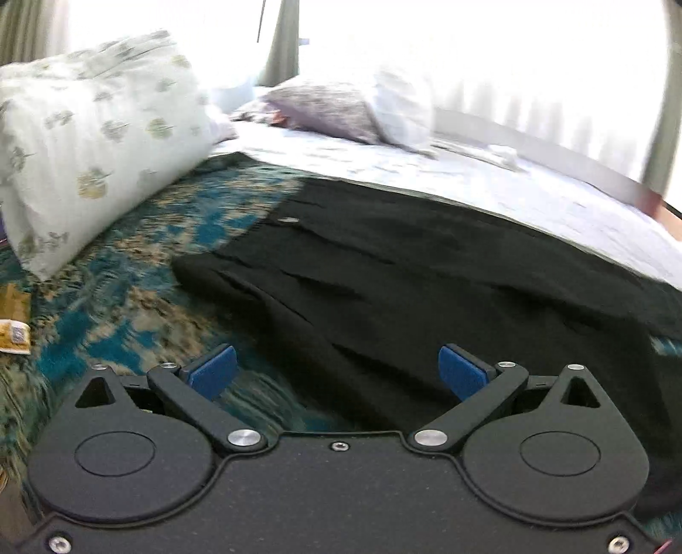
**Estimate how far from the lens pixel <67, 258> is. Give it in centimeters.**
Depth: 26.0 centimeters.

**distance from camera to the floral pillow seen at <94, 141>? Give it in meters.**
It's about 0.289 meters away.

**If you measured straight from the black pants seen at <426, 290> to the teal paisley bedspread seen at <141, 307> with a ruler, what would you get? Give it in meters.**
roughly 0.263 meters

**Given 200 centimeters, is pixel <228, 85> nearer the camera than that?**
yes

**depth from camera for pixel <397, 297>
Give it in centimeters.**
28.4 centimeters.

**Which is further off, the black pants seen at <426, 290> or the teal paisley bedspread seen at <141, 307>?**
The black pants is further.

